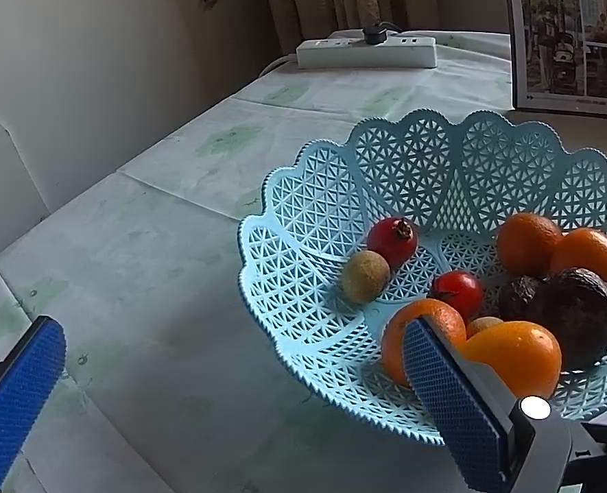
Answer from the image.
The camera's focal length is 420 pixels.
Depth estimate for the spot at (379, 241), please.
approx. 227 mm
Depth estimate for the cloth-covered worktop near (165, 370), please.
approx. 207 mm
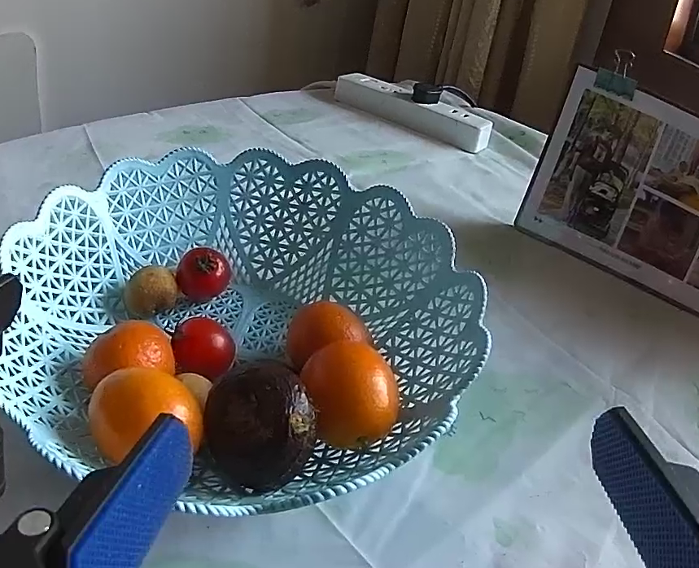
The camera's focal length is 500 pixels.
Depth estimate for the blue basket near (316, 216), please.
approx. 282 mm
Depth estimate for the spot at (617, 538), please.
approx. 175 mm
